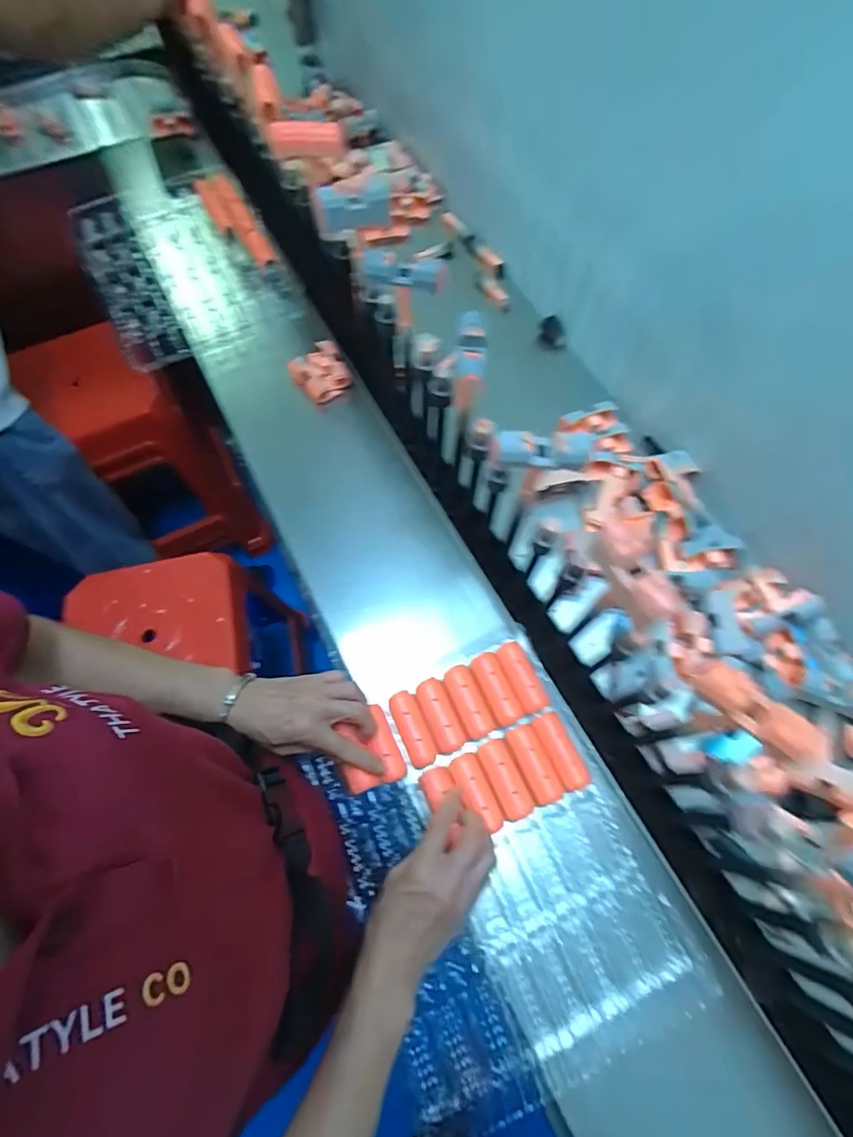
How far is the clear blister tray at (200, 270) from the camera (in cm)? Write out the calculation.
Edge pixels: (141, 178), (223, 349)
Actual size ≈ 31.0 cm
Apparent size = √((223 − 141)² + (349 − 178)²) = 190 px
Focal length ≈ 510 px
Distance from the camera = focal length × actual size ÷ apparent size = 510 × 31.0 ÷ 190 = 83.2 cm
